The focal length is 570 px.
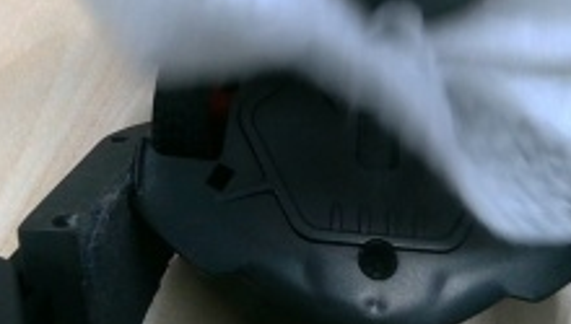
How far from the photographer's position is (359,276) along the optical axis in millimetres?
70

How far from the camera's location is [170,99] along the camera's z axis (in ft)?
0.25

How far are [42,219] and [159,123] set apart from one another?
2.0cm

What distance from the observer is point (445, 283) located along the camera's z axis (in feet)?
0.23

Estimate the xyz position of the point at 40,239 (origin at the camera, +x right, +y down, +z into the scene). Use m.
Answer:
(-0.027, 0.009, 0.065)

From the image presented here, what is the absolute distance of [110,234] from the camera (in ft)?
0.23

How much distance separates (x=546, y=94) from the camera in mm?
69

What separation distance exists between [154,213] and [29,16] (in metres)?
0.09

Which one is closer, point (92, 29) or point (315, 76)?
point (315, 76)

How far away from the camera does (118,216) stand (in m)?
0.07

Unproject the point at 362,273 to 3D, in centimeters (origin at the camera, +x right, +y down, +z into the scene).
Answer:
(0.9, 1.4, 7.0)

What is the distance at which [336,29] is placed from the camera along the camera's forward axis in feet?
0.21

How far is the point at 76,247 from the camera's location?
64 mm

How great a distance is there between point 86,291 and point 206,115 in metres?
0.03

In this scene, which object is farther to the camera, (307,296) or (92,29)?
(92,29)

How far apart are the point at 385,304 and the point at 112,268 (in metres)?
0.03

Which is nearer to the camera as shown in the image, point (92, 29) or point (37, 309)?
point (37, 309)

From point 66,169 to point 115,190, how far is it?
5.2 centimetres

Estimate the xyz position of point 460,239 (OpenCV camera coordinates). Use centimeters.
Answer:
(2.2, 1.0, 7.2)

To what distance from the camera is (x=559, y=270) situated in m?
0.07
